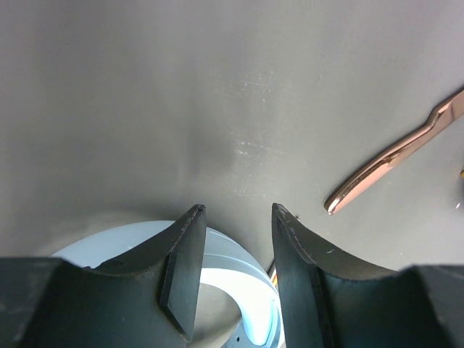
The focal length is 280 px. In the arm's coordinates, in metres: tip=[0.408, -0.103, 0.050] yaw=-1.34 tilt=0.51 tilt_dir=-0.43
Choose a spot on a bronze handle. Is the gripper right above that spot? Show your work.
Bronze handle: at (450, 109)
Going straight down, the gripper lands at: (221, 184)
Gap right in the image ≈ 0.166 m
Gap up in the image ≈ 0.034 m
Image right, in the arm's axes = (cos(yaw), sin(yaw)) = (cos(-1.34), sin(-1.34)) = (0.229, -0.973)
Image up, in the arm's axes = (-sin(yaw), cos(yaw)) = (0.973, 0.229)
Move = gap right × image right + gap up × image up = 0.166 × (0.229, -0.973) + 0.034 × (0.973, 0.229) = (0.071, -0.154) m
Target = tip + move = (0.408, -0.103) + (0.071, -0.154) = (0.479, -0.257) m
Distance to move = √(0.071² + (-0.154)²) = 0.170 m
Lined up (within 0.02 m)? 0.170 ≥ 0.02, so no
